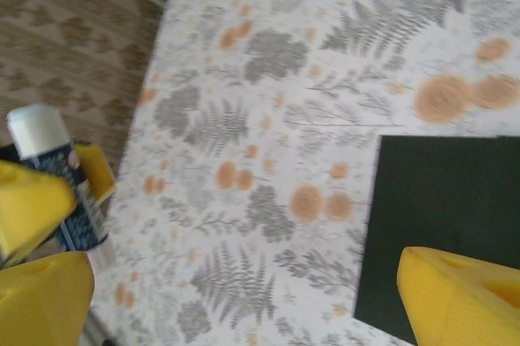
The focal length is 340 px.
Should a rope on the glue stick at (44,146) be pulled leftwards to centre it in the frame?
No.
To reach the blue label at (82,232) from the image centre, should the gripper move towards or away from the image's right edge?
Away from.
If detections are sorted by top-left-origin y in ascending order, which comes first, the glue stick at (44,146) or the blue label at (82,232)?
The glue stick.
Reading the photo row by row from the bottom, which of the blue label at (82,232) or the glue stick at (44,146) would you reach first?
The blue label.
